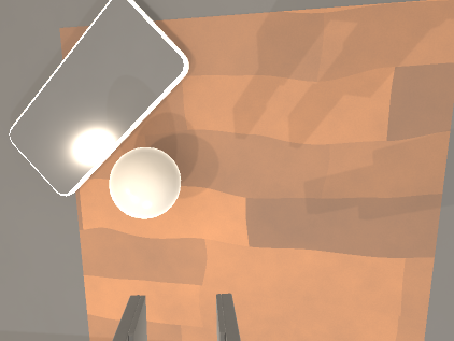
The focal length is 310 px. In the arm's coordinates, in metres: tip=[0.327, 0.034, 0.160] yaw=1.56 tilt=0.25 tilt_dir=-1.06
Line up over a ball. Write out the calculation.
Ball: pixel (144, 183)
Going straight down, the gripper lands at: (218, 217)
Gap right in the picture ≈ -0.038 m
Gap up in the picture ≈ 0.041 m
Picture right, in the arm's axes = (cos(yaw), sin(yaw)) = (cos(1.56), sin(1.56)) = (0.011, 1.000)
Picture up, in the arm's axes = (-sin(yaw), cos(yaw)) = (-1.000, 0.011)
Move = gap right * picture right + gap up * picture up = -0.038 * (0.011, 1.000) + 0.041 * (-1.000, 0.011) = (-0.041, -0.038) m
Goal = tip + move = (0.327, 0.034) + (-0.041, -0.038) = (0.286, -0.004) m
Distance to move = sqrt((-0.041)^2 + (-0.038)^2) = 0.056 m
Lined up before moving (within 0.02 m)? 0.056 >= 0.02, so no
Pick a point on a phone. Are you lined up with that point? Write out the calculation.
Phone: pixel (98, 95)
Going straight down, the gripper lands at: (218, 217)
Gap right in the picture ≈ -0.088 m
Gap up in the picture ≈ 0.094 m
Picture right, in the arm's axes = (cos(yaw), sin(yaw)) = (cos(1.56), sin(1.56)) = (0.011, 1.000)
Picture up, in the arm's axes = (-sin(yaw), cos(yaw)) = (-1.000, 0.011)
Move = gap right * picture right + gap up * picture up = -0.088 * (0.011, 1.000) + 0.094 * (-1.000, 0.011) = (-0.095, -0.087) m
Goal = tip + move = (0.327, 0.034) + (-0.095, -0.087) = (0.232, -0.053) m
Distance to move = sqrt((-0.095)^2 + (-0.087)^2) = 0.129 m
Lined up (within 0.02 m)? 0.129 >= 0.02, so no
